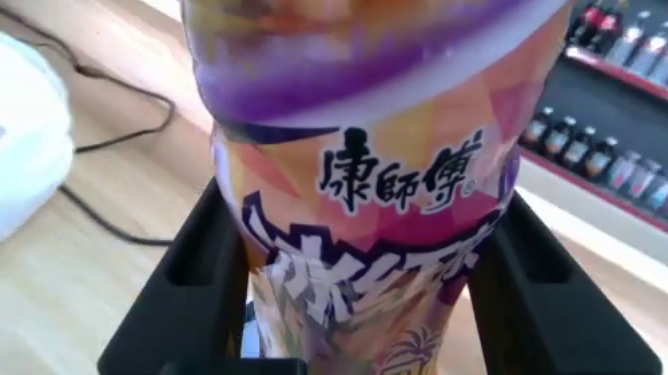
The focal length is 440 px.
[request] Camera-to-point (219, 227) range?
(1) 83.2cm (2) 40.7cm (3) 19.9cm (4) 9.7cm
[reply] 4
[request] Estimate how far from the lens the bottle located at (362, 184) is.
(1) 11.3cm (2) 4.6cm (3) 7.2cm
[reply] 3
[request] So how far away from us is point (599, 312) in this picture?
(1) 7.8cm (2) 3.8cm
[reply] 1
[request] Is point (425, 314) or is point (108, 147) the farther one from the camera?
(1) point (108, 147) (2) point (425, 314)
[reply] 1
